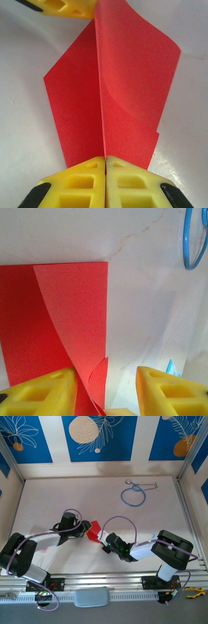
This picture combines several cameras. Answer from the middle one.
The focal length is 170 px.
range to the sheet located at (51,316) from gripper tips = 56 mm.
